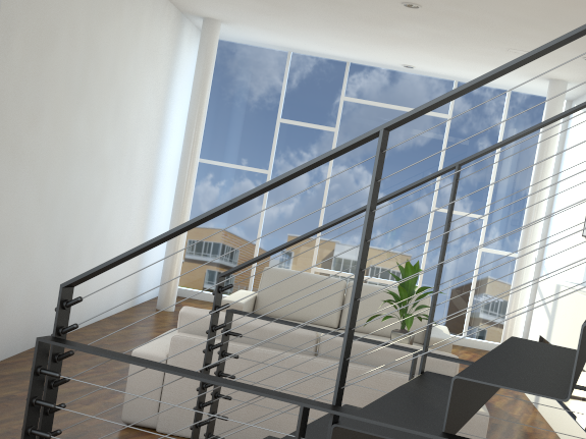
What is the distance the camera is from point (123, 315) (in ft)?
22.9

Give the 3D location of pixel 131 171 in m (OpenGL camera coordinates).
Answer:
(-1.18, 0.35, -6.78)

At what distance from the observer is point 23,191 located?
4845mm

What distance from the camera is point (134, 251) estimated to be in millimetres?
2186

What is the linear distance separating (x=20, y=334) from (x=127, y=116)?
6.31 ft

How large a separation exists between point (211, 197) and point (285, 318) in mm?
2253

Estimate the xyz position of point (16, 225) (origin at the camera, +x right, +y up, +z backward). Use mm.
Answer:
(-1426, -35, -4825)

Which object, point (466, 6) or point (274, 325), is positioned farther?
point (466, 6)

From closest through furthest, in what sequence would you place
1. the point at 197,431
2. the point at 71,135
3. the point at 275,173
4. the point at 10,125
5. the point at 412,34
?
the point at 197,431 → the point at 10,125 → the point at 71,135 → the point at 412,34 → the point at 275,173

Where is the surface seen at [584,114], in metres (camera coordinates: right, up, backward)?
(2.46, 0.89, -7.51)

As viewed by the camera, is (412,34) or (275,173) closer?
(412,34)

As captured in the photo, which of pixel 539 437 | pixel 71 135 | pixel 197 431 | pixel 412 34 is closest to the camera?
pixel 197 431

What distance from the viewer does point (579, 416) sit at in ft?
15.8

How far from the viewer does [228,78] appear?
27.9ft

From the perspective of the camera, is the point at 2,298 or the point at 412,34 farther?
the point at 412,34

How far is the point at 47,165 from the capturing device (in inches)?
201

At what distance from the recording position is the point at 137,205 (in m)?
7.07

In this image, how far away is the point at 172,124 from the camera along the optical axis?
7.76 metres

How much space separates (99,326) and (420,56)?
3.29 meters

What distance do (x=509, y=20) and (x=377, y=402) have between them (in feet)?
12.4

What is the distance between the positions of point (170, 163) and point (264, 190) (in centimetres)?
592

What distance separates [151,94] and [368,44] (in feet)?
5.72

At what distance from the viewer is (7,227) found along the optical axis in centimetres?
472
